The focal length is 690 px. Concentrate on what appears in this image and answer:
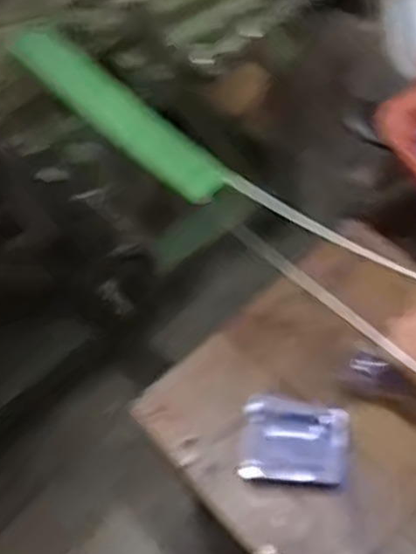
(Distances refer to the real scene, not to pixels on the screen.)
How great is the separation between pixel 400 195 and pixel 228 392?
2.244ft

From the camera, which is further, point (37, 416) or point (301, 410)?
point (37, 416)

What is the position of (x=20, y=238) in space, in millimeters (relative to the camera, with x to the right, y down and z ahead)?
(-212, -46, 807)

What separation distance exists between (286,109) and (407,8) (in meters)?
0.32

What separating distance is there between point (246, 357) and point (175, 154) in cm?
23.2

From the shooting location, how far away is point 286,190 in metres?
1.26

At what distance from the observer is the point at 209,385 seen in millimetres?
690

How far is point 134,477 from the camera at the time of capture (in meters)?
1.10

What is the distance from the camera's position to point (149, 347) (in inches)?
44.30

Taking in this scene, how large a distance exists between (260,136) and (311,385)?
66.0cm

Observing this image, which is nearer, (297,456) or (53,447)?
(297,456)

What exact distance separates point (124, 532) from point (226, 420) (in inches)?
19.31

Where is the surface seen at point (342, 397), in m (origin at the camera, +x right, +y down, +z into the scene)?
(0.126, 0.111, 0.645)

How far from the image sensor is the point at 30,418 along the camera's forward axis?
108.3 cm

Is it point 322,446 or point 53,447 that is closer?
point 322,446

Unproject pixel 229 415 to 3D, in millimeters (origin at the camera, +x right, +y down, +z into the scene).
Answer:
(22, 131, 669)

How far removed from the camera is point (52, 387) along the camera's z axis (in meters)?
1.09

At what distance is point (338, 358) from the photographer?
0.66 m

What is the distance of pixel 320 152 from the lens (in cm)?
129.7

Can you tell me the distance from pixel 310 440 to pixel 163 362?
1.745 feet

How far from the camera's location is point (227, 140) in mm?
1208
